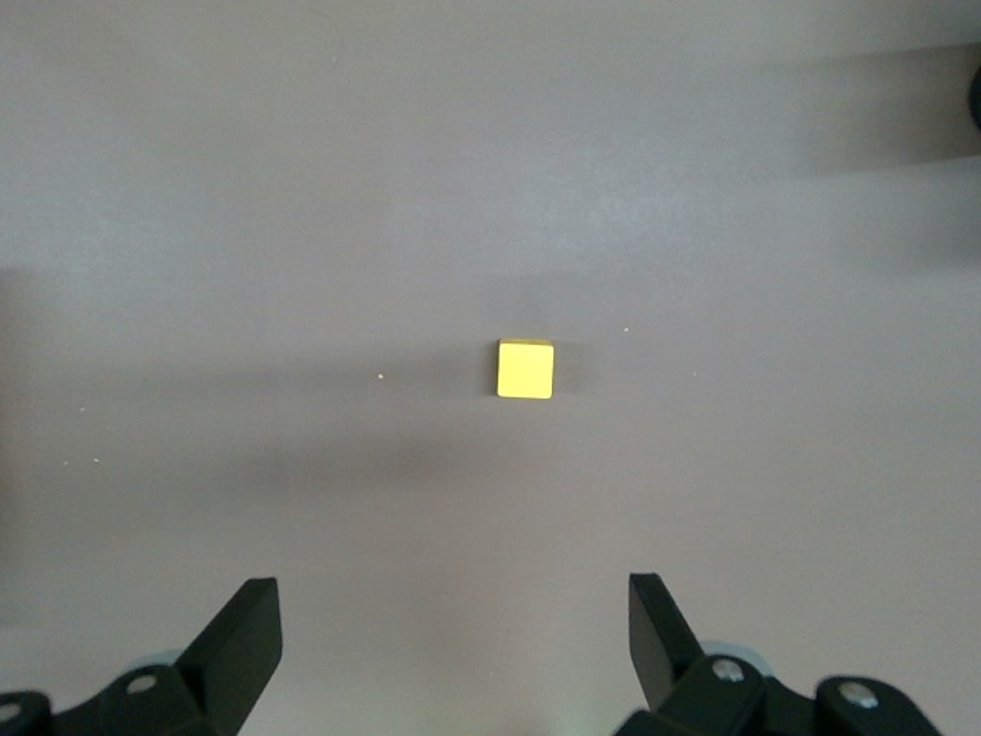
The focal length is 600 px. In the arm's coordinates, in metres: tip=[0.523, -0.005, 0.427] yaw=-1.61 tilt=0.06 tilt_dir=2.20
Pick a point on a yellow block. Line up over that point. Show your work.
Yellow block: at (526, 361)
Going straight down, the gripper lands at: (496, 372)
Offset right in the picture ≈ 0.028 m
Offset up in the picture ≈ 0.011 m
Picture right, in the arm's axes = (cos(yaw), sin(yaw)) = (cos(-1.61), sin(-1.61)) = (-0.039, -0.999)
Picture up, in the arm's axes = (-sin(yaw), cos(yaw)) = (0.999, -0.039)
Move = offset right * picture right + offset up * picture up = 0.028 * (-0.039, -0.999) + 0.011 * (0.999, -0.039) = (0.010, -0.028) m
Target = tip + move = (0.523, -0.005) + (0.010, -0.028) = (0.533, -0.033) m
Distance to move = sqrt(0.010^2 + (-0.028)^2) = 0.030 m
Lined up already (within 0.02 m)? 0.030 >= 0.02, so no
